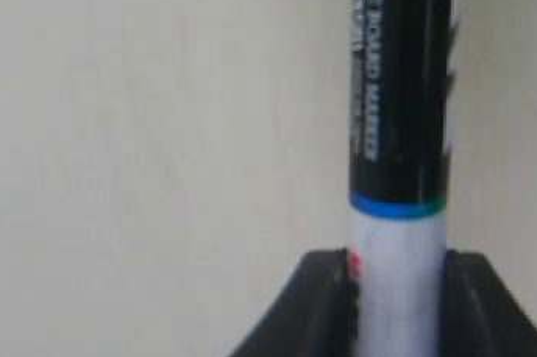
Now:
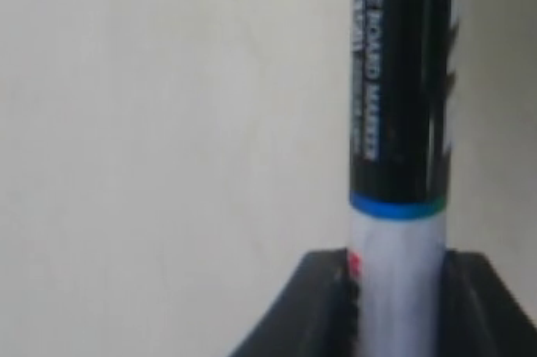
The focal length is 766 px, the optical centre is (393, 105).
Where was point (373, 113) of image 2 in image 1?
moved
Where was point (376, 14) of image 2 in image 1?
moved
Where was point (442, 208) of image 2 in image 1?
moved
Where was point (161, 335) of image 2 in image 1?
out of view
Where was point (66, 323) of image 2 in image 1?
out of view
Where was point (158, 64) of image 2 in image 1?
out of view
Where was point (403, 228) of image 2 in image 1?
moved
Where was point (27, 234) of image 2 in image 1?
out of view
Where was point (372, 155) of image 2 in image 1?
moved
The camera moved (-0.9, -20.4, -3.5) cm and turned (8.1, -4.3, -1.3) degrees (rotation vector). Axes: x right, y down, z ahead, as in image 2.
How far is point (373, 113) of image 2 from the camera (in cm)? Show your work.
In image 1: it moved, so can't triangulate
Depth ≈ 9.5 cm
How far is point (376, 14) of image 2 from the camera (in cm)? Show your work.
In image 1: it moved, so can't triangulate
Depth ≈ 9.2 cm
